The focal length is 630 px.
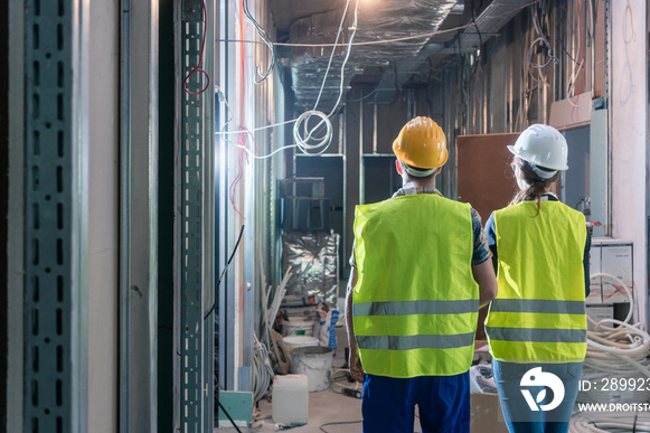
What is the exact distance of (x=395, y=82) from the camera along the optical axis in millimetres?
9775

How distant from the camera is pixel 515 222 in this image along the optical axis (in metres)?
2.17

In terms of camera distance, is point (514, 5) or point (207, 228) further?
point (514, 5)

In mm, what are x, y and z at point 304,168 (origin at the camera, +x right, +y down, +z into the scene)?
(-368, -876, 11442)

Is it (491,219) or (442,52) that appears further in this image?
(442,52)

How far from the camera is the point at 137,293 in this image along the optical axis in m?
1.48

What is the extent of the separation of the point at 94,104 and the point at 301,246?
610 cm

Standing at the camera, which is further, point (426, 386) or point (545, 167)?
point (545, 167)

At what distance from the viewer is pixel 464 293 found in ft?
6.54

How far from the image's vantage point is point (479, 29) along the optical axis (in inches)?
252

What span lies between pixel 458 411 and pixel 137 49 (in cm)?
143

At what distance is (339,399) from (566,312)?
93.7 inches

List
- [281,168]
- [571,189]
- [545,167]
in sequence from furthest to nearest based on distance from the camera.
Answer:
1. [281,168]
2. [571,189]
3. [545,167]

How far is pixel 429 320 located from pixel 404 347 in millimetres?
117

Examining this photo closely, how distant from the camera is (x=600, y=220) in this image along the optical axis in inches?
181

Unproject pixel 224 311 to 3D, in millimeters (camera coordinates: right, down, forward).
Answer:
(-589, 557, 3650)

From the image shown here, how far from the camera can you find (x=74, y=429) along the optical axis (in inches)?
38.4

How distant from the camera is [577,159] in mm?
5244

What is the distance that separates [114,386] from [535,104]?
528cm

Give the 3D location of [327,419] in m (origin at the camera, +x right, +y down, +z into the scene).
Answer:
(0.01, 1.24, 3.82)

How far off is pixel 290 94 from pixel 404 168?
342 inches

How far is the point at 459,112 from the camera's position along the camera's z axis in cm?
846

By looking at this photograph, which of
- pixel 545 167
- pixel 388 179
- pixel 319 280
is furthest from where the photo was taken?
pixel 388 179
